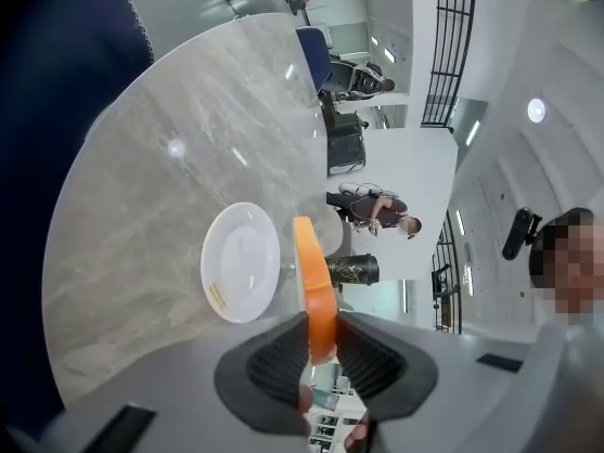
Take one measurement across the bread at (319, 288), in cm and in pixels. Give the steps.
Actual size ≈ 1.9 cm
Edges: (303, 291), (332, 287)
Size in pixels = √((332 − 303)² + (291 − 287)²) = 29 px
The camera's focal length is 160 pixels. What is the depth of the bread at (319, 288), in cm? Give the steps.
Depth = focal length × actual size ÷ size in pixels = 160 × 1.9 ÷ 29 = 10.5 cm
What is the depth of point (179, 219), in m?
0.118
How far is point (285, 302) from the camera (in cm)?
31.9
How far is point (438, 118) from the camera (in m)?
3.445
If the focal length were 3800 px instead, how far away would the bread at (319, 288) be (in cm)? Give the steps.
Depth = focal length × actual size ÷ size in pixels = 3800 × 1.9 ÷ 29 = 249.0 cm
